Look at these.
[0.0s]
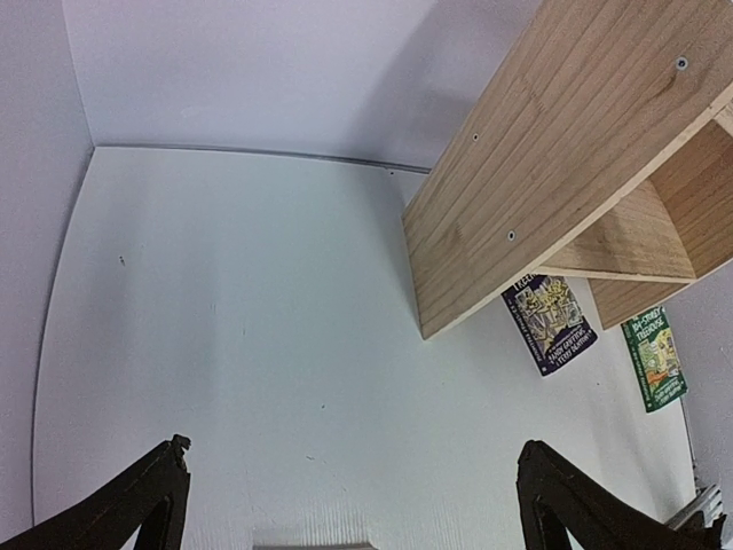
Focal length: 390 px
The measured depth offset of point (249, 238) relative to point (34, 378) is 166 mm.
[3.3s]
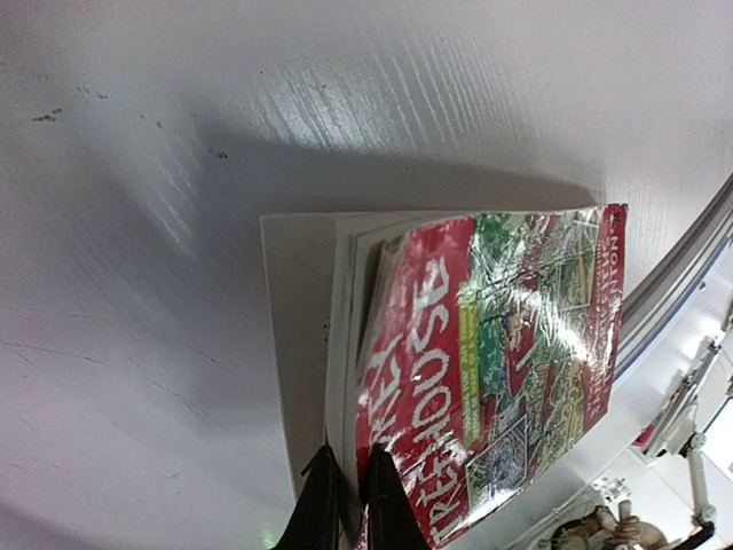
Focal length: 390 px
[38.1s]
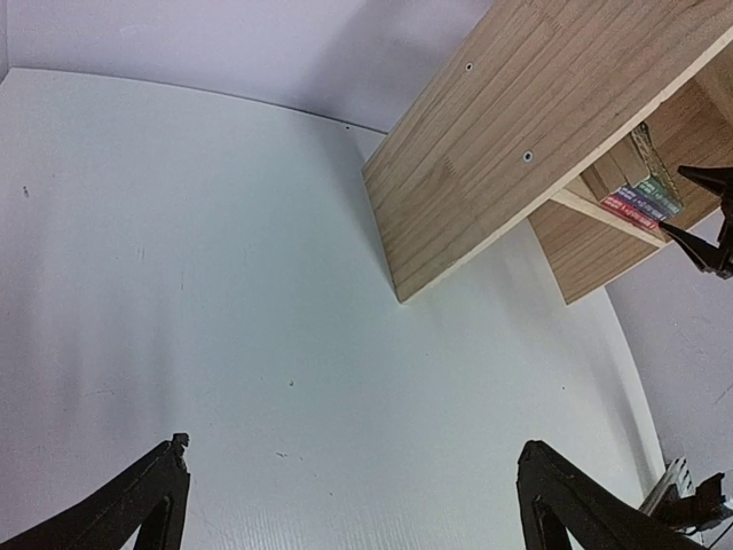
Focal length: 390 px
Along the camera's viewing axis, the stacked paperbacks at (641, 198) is 331 mm out.
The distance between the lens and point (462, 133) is 357 mm.
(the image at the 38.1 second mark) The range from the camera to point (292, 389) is 318 mm.
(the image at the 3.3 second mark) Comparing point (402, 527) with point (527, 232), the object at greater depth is point (527, 232).
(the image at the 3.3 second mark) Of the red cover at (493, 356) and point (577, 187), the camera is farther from point (577, 187).
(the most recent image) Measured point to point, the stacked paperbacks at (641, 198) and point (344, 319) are 340 mm apart.
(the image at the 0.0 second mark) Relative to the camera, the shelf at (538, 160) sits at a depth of 307 mm.
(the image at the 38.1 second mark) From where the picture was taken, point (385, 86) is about 542 mm away.
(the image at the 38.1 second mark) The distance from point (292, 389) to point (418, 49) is 473 mm.
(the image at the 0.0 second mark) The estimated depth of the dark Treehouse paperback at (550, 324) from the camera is 554 mm.
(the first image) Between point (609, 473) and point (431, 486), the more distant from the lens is point (609, 473).
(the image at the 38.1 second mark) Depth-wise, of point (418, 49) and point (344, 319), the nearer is point (344, 319).
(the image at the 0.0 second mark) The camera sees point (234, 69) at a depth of 453 mm.
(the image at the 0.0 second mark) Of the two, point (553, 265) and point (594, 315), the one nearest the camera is point (553, 265).
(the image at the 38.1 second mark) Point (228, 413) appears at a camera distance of 280 mm.
